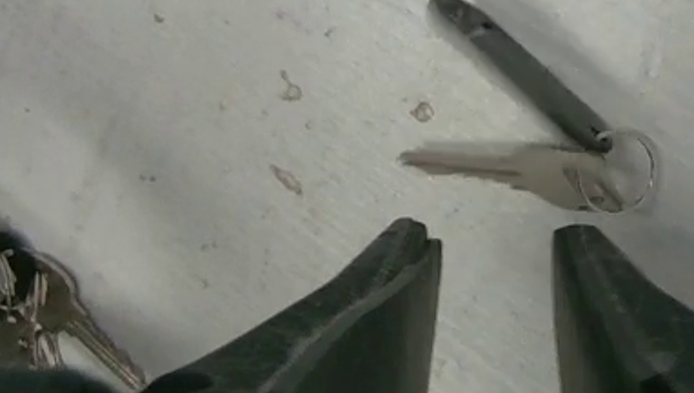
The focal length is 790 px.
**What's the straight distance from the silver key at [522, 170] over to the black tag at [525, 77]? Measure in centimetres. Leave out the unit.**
2

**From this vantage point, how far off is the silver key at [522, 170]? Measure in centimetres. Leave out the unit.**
18

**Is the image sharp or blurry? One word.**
Blurry

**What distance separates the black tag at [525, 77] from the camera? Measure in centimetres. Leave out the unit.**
17

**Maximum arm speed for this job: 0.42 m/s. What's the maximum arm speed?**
The maximum arm speed is 0.42 m/s.

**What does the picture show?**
A gripper's two dark fingers are over a pale, marked surface, with a key and a dark strip on a ring at upper right and more keys at lower left.

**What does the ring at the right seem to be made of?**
It seems to be made of metal.

